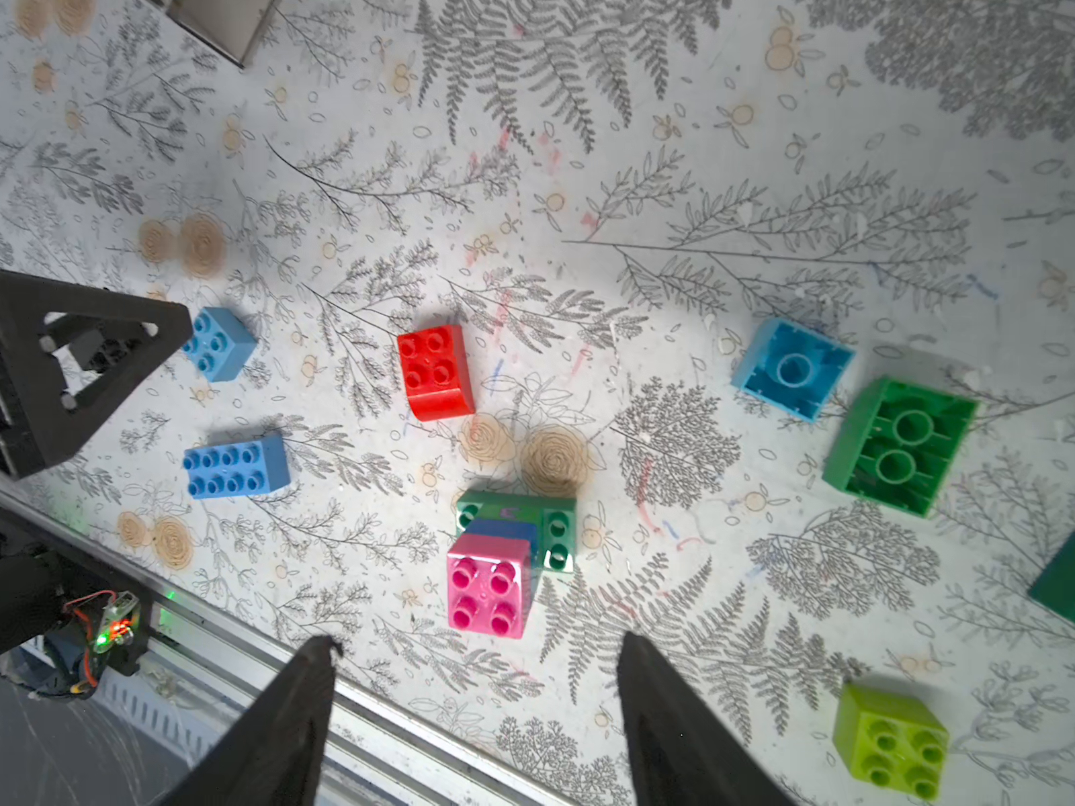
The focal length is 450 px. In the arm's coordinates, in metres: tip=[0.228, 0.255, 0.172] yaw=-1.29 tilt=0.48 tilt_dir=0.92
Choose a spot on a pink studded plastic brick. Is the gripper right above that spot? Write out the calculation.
Pink studded plastic brick: at (489, 563)
Spot straight below the gripper: (564, 477)
Offset right in the picture ≈ -0.020 m
Offset up in the picture ≈ -0.016 m
Picture right, in the arm's axes = (cos(yaw), sin(yaw)) = (cos(-1.29), sin(-1.29)) = (0.277, -0.961)
Picture up, in the arm's axes = (-sin(yaw), cos(yaw)) = (0.961, 0.277)
Move = offset right × picture right + offset up × picture up = -0.020 × (0.277, -0.961) + (-0.016) × (0.961, 0.277) = (-0.021, 0.015) m
Goal = tip + move = (0.228, 0.255) + (-0.021, 0.015) = (0.207, 0.270) m
Distance to move = √((-0.021)² + 0.015²) = 0.026 m
Lined up (within 0.02 m)? 0.026 ≥ 0.02, so no
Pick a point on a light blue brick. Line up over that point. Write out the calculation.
Light blue brick: at (220, 348)
Spot straight below the gripper: (564, 477)
Offset right in the picture ≈ -0.204 m
Offset up in the picture ≈ 0.064 m
Picture right, in the arm's axes = (cos(yaw), sin(yaw)) = (cos(-1.29), sin(-1.29)) = (0.277, -0.961)
Picture up, in the arm's axes = (-sin(yaw), cos(yaw)) = (0.961, 0.277)
Move = offset right × picture right + offset up × picture up = -0.204 × (0.277, -0.961) + 0.064 × (0.961, 0.277) = (0.005, 0.214) m
Goal = tip + move = (0.228, 0.255) + (0.005, 0.214) = (0.233, 0.469) m
Distance to move = √(0.005² + 0.214²) = 0.214 m
Lined up before moving (within 0.02 m)? 0.214 ≥ 0.02, so no
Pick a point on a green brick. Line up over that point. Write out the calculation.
Green brick: at (906, 426)
Spot straight below the gripper: (564, 477)
Offset right in the picture ≈ 0.139 m
Offset up in the picture ≈ 0.036 m
Picture right, in the arm's axes = (cos(yaw), sin(yaw)) = (cos(-1.29), sin(-1.29)) = (0.277, -0.961)
Picture up, in the arm's axes = (-sin(yaw), cos(yaw)) = (0.961, 0.277)
Move = offset right × picture right + offset up × picture up = 0.139 × (0.277, -0.961) + 0.036 × (0.961, 0.277) = (0.073, -0.124) m
Goal = tip + move = (0.228, 0.255) + (0.073, -0.124) = (0.301, 0.131) m
Distance to move = √(0.073² + (-0.124)²) = 0.144 m
Lined up before moving (within 0.02 m)? 0.144 ≥ 0.02, so no
